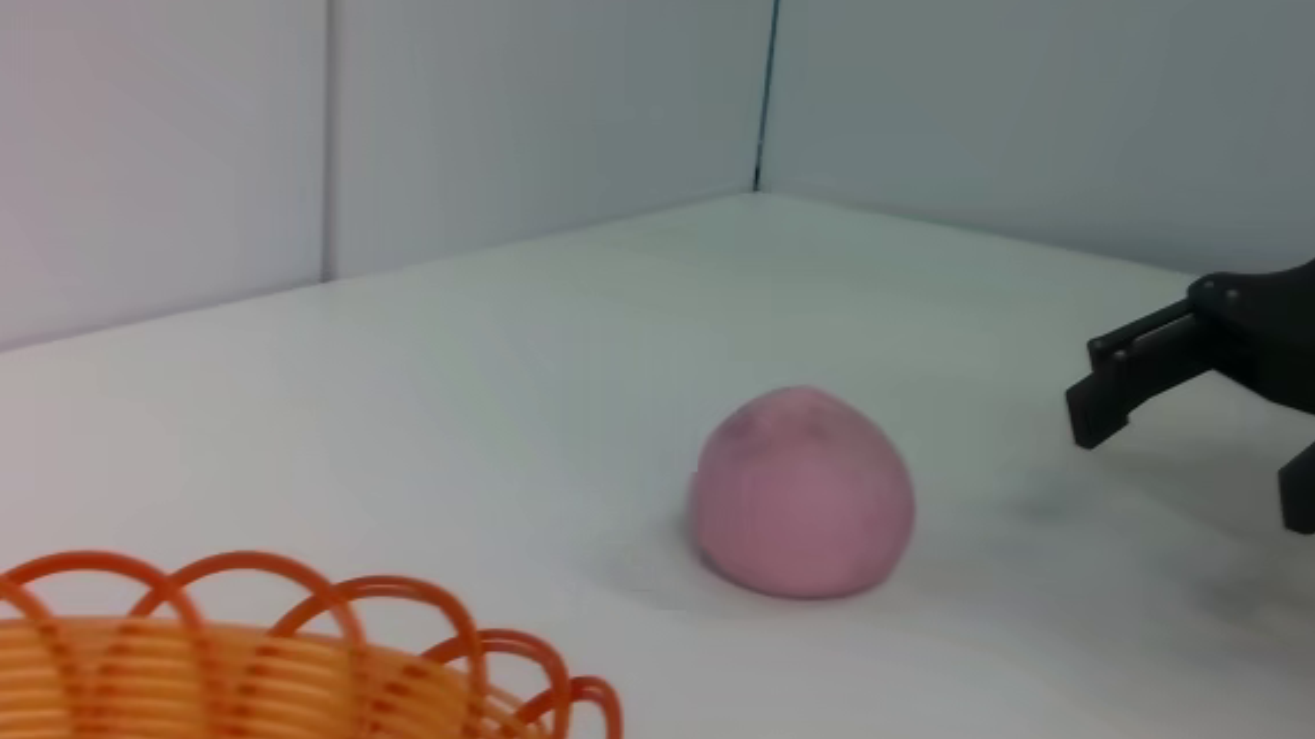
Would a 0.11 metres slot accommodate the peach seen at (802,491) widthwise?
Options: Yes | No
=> Yes
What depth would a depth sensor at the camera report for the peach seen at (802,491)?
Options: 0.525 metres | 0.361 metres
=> 0.361 metres
